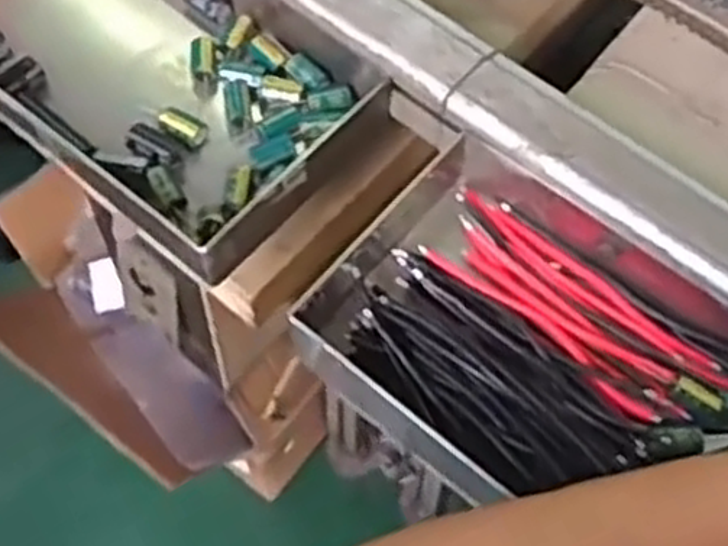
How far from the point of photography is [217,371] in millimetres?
847

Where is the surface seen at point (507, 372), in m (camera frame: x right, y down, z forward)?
(0.076, 0.050, 0.536)

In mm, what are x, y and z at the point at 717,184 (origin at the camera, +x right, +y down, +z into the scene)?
(244, -61, 684)

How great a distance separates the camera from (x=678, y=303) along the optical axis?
0.561 meters

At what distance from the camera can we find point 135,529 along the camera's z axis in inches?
47.40

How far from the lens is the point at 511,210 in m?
0.595

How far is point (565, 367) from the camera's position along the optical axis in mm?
551

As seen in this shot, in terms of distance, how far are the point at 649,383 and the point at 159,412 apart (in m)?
0.552

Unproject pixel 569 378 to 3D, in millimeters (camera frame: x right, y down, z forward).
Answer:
(111, 54, 547)

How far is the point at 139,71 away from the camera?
1024 mm

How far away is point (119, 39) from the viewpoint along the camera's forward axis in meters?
1.020

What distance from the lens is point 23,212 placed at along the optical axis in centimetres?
104.4

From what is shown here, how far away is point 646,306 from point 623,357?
37 mm

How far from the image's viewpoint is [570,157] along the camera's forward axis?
1.804 ft
